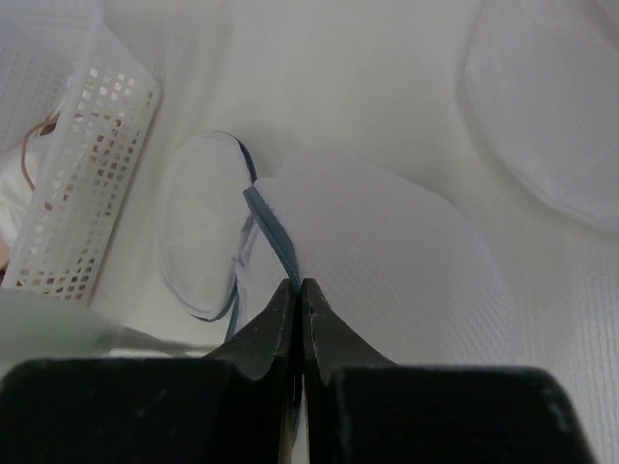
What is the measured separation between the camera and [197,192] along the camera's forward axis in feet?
1.166

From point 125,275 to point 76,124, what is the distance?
0.520 ft

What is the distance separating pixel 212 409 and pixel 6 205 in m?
0.446

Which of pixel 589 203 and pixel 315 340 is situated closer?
pixel 315 340

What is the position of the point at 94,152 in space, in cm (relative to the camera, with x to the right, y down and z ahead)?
(-22.0, -8.5, 38.4)

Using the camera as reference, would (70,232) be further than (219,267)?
Yes

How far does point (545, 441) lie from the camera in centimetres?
3.0

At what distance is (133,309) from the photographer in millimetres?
389

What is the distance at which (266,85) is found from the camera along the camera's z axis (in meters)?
0.349

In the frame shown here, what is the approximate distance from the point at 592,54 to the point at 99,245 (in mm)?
452

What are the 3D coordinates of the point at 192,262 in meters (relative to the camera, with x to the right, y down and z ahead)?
(-0.107, 0.025, 0.346)

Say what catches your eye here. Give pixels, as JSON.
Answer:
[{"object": "white mesh laundry bag", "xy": [387, 261]}]

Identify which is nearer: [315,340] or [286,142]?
[315,340]

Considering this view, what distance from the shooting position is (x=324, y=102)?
0.315 m

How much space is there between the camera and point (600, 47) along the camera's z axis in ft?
0.624

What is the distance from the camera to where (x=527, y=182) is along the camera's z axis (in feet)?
0.660

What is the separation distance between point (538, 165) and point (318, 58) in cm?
20.6

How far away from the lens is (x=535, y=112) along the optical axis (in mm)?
201
